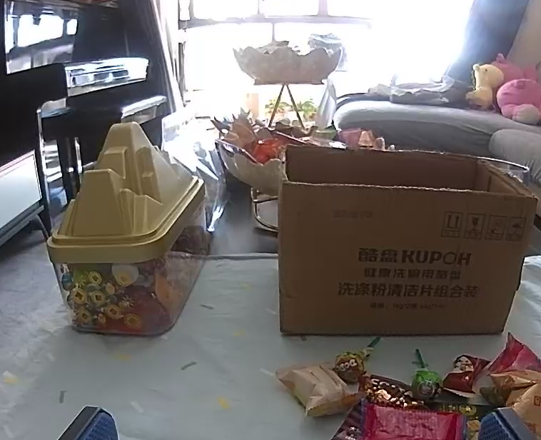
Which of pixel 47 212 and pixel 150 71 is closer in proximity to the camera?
pixel 47 212

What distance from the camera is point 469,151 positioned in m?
1.93

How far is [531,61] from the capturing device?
254.9 centimetres

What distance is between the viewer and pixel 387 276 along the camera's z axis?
1.227 ft

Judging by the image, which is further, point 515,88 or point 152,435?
point 515,88

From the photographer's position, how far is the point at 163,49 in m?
2.62

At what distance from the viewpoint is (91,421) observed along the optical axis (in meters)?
0.09

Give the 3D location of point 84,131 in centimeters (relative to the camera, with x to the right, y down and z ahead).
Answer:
(-95.7, -48.2, 210.4)

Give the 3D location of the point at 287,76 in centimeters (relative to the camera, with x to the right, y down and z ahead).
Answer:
(2.6, -23.9, 70.2)

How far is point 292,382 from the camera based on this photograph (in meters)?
0.33

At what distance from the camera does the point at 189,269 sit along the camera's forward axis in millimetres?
484

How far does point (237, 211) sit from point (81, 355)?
42.0cm

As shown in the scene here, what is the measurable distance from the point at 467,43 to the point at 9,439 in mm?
3040

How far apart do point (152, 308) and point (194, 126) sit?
0.44m

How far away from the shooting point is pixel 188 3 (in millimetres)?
4034

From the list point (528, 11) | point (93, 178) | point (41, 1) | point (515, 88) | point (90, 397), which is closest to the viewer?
point (90, 397)

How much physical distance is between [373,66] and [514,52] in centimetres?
179.3
